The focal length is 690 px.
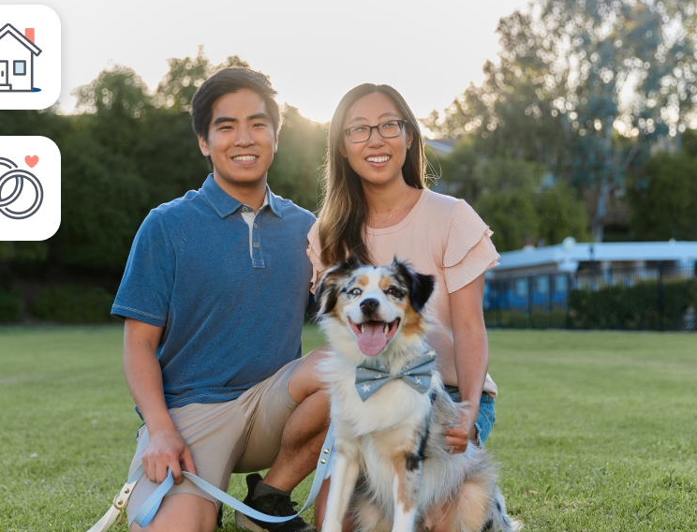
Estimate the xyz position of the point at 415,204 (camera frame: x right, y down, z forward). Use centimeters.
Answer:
(35, -32, 361)

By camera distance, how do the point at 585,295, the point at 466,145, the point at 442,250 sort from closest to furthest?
the point at 442,250, the point at 585,295, the point at 466,145

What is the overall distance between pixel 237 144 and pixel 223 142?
0.08 m

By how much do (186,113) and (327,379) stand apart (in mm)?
34220

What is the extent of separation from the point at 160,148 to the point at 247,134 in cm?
3241

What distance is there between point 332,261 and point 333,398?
2.51ft

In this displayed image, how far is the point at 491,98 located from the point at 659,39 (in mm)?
9363

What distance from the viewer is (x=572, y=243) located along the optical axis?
2997 centimetres

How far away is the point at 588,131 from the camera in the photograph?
40863 mm

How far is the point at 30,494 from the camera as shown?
14.5 feet

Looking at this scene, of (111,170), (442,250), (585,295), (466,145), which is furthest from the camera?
(466,145)

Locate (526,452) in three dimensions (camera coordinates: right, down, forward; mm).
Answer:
(1422, 1500, 5562)

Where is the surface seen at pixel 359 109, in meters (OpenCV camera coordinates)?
(0.05, -0.80, 3.55)

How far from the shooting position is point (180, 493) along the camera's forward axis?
3.27m

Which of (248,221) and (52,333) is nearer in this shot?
(248,221)

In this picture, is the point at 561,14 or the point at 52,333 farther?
the point at 561,14

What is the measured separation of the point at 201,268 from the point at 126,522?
145cm

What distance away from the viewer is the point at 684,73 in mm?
39099

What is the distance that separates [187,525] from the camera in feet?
10.3

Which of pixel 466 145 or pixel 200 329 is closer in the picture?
pixel 200 329

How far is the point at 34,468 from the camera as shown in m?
5.19

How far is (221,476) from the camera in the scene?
353 cm

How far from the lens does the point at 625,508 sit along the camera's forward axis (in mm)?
3865
